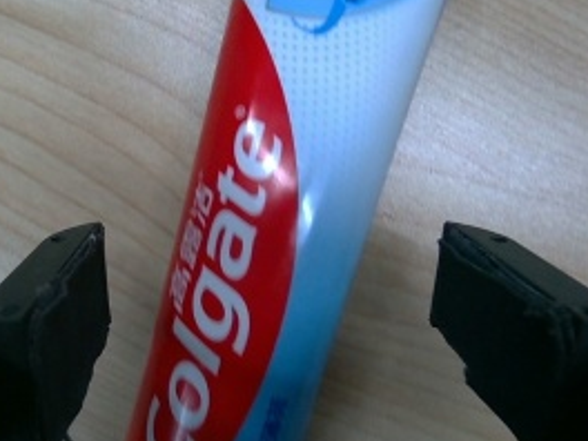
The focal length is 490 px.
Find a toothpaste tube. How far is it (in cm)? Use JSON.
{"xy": [332, 18], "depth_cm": 9.4}
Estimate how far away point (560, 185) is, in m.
0.117
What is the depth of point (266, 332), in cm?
9.2
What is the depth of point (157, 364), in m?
0.101
